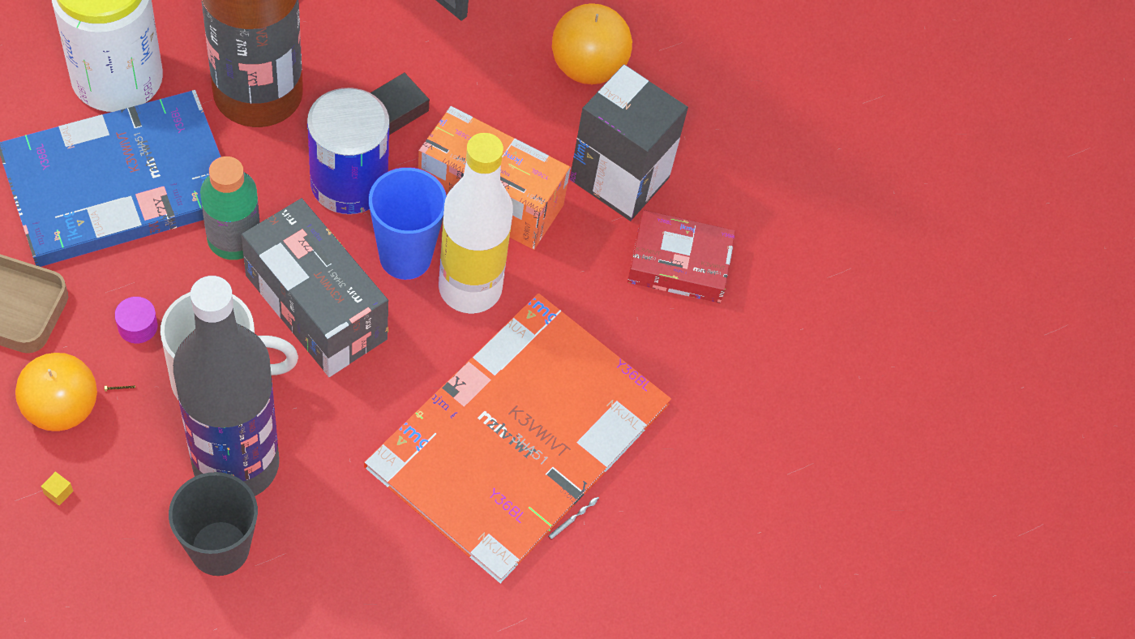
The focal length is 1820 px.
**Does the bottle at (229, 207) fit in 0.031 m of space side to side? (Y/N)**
N

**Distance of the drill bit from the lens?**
1.61 m

